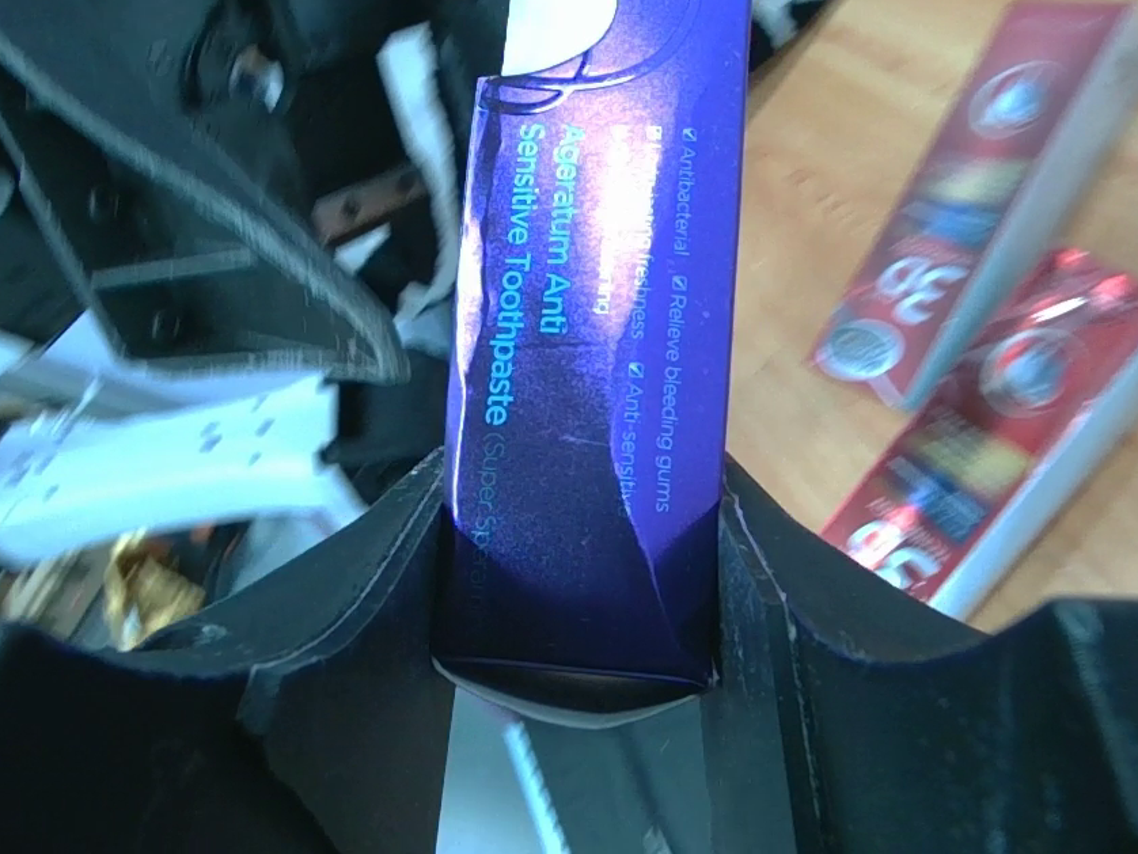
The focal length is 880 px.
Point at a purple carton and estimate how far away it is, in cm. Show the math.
Position in the image: (576, 621)
Edges: (458, 288), (731, 303)
Size in the image = √((731 - 458)² + (303 - 288)²) = 273 px
Real size ≈ 3.7 cm
Depth = focal length × real size / size in the image = 880 × 3.7 / 273 = 11.9 cm
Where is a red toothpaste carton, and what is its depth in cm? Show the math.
Position in the image: (1058, 82)
Edges: (878, 394), (1104, 1)
Size in the image = √((1104 - 878)² + (394 - 1)²) = 453 px
Real size ≈ 19.1 cm
Depth = focal length × real size / size in the image = 880 × 19.1 / 453 = 37.1 cm
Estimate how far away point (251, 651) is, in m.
0.066
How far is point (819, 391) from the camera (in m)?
0.445
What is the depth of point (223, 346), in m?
0.193
